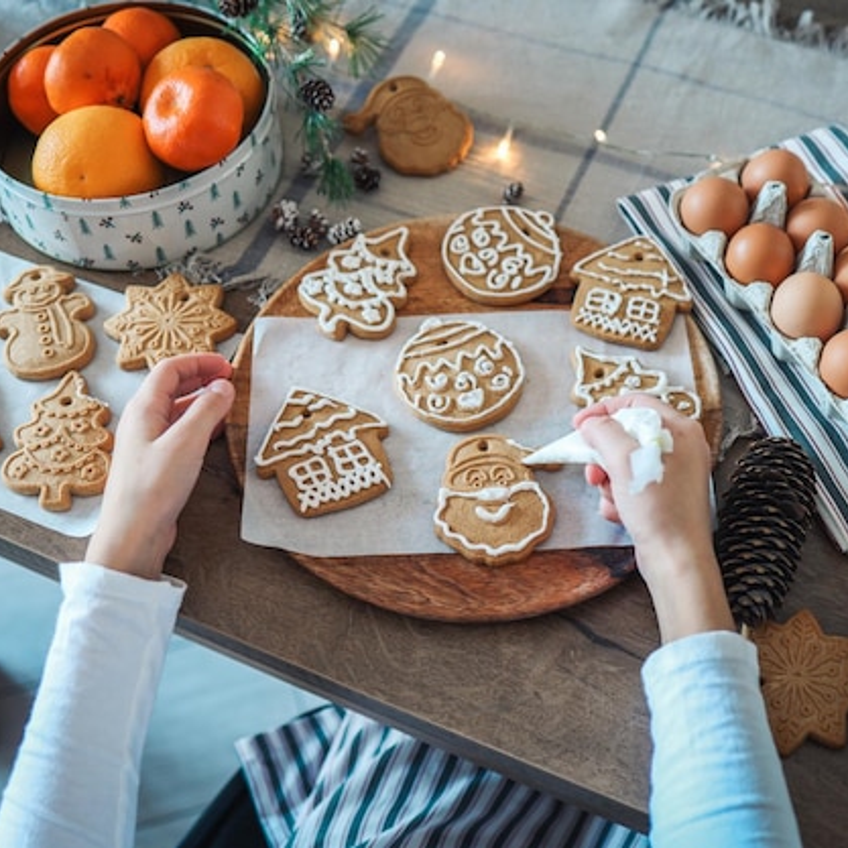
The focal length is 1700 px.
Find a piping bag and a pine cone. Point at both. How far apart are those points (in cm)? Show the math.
Piping bag: pixel (639, 456), depth ≈ 99.3 cm
Pine cone: pixel (763, 527), depth ≈ 99.6 cm
Offset in the image plane ≈ 8.4 cm
Depth offset = 99.6 − 99.3 = 0.3 cm
Distance = √(offset in the image plane² + depth offset²) = √(8.4² + 0.3²) = 8.4 cm
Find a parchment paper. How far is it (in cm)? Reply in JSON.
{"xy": [421, 440], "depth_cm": 106.3}
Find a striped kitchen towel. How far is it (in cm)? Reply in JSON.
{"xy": [785, 383], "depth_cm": 109.4}
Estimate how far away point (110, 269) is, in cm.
114.9
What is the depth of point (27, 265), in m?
1.148
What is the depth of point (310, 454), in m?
1.045
